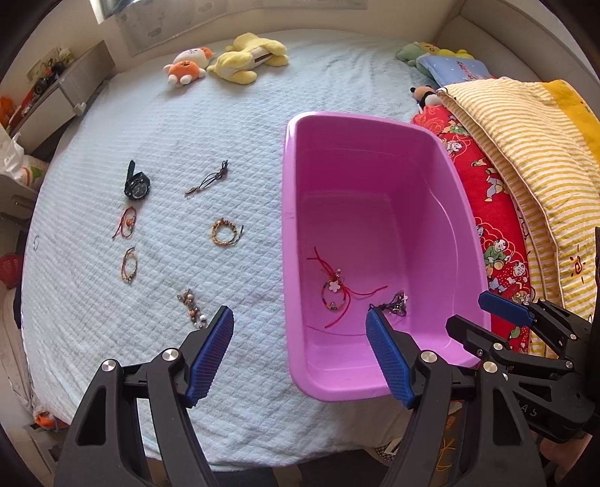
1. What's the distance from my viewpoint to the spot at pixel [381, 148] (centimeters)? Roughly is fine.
34
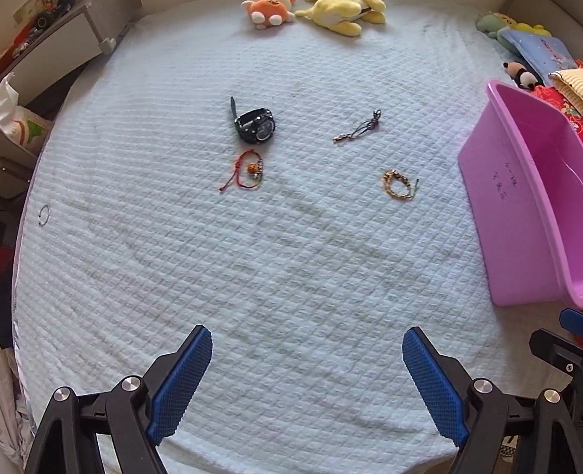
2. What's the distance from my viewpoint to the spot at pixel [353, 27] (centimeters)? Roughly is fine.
57
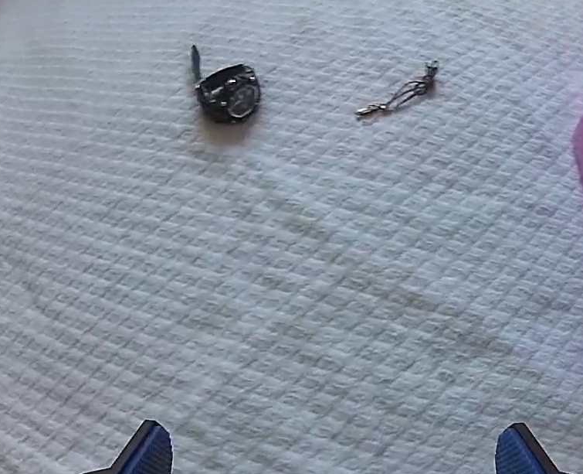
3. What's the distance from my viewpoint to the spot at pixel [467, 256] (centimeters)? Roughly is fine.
42
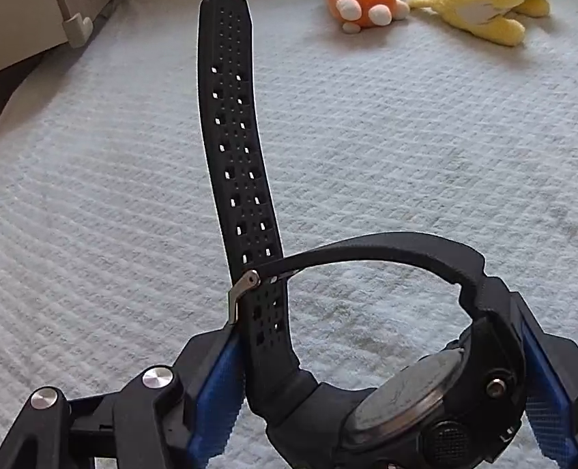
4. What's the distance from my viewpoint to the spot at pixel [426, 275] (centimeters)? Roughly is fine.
34
